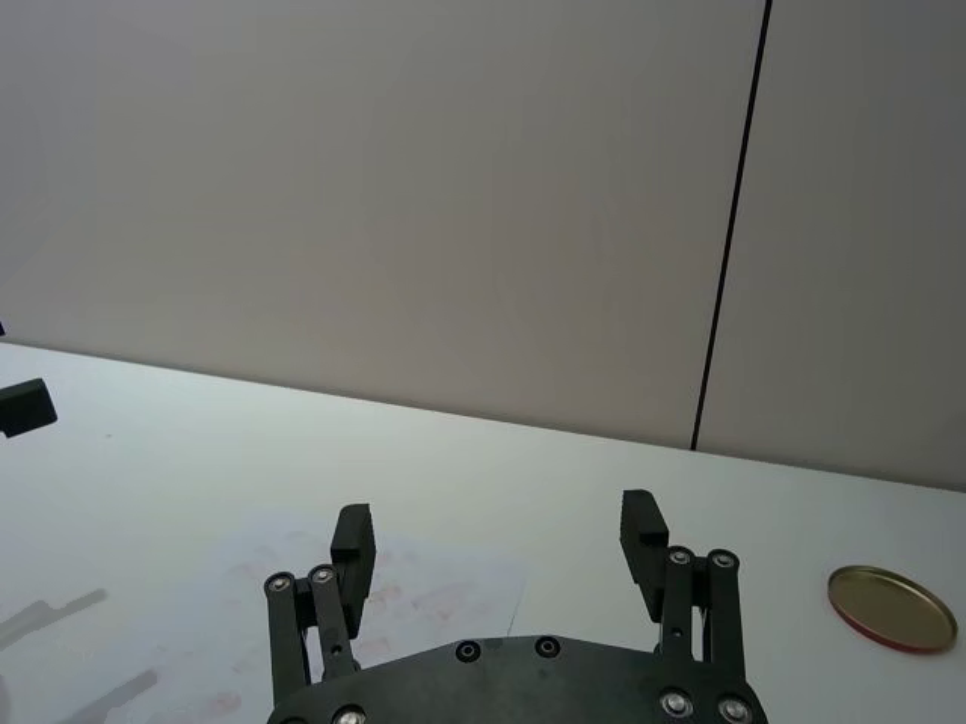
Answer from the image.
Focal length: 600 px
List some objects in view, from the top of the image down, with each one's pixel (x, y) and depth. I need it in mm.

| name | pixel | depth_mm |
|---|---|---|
| gold jar lid | [885, 607] | 372 |
| white paper sheet | [207, 650] | 325 |

